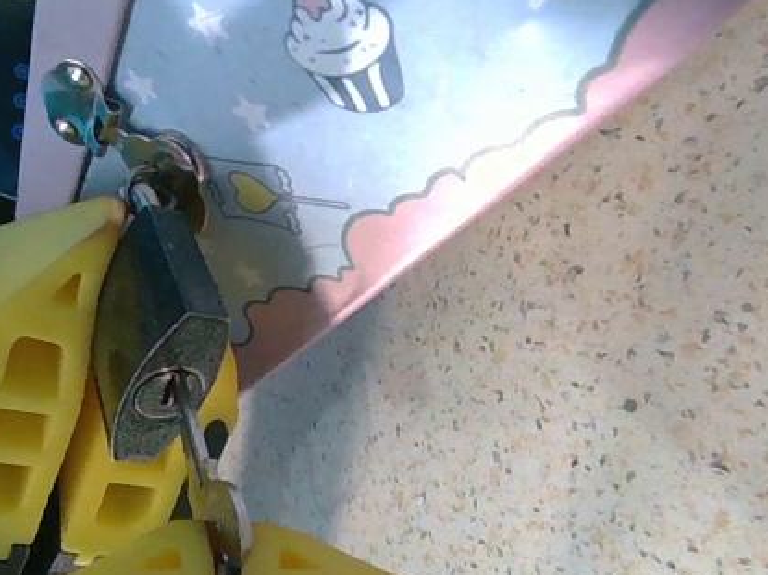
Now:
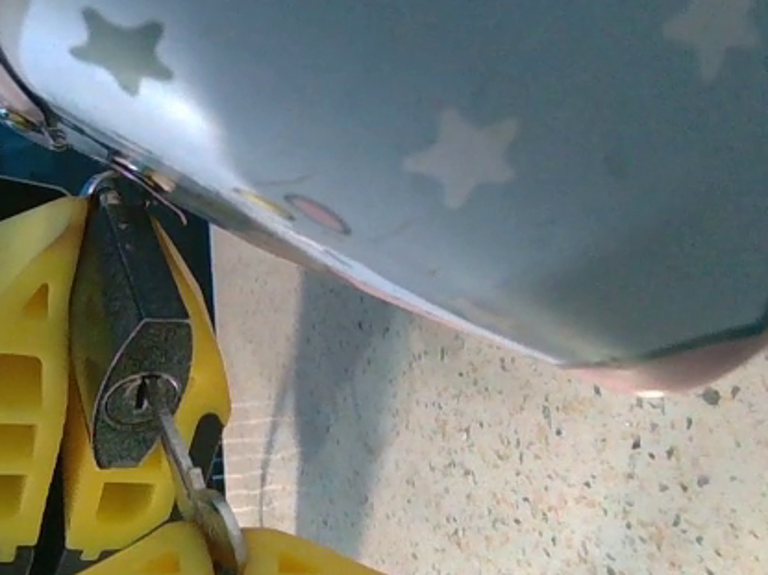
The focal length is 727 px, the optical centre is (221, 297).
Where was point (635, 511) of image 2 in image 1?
[578, 519]
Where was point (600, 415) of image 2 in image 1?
[543, 445]
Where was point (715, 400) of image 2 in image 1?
[633, 407]
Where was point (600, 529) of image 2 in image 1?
[550, 547]
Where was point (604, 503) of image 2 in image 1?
[551, 522]
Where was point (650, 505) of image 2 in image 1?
[590, 510]
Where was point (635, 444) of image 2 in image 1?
[574, 462]
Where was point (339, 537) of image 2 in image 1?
out of view
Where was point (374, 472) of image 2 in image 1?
hidden
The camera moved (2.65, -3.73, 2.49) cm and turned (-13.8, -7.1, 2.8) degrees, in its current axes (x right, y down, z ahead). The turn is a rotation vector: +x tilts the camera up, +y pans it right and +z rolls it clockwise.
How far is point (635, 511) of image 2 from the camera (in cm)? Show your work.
Same point in image 1: (578, 519)
Lens distortion: small
Without the rotation = (578, 519) rotated by (13.8, 7.1, -2.8) degrees = (686, 326)
Disparity in y = 326 − 511 = -185 px
Pixels from centre = 326 − 297 = 29 px
Depth = (focal length × move down − pixels from centre × move ahead) ÷ disparity = (727 × (-3.73) − 29 × 2.49) ÷ (-185) = (-2711.71 − 72.21) ÷ (-185) = -2783.92 ÷ (-185) = 15.0 cm
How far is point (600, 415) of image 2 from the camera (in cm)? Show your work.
Same point in image 1: (543, 445)
Lens distortion: small
Without the rotation = (543, 445) rotated by (13.8, 7.1, -2.8) degrees = (654, 253)
Disparity in y = 253 − 415 = -162 px
Pixels from centre = 253 − 297 = -44 px
Depth = (focal length × move down − pixels from centre × move ahead) ÷ disparity = (727 × (-3.73) − (-44) × 2.49) ÷ (-162) = (-2711.71 − (-109.56)) ÷ (-162) = -2602.15 ÷ (-162) = 16.1 cm
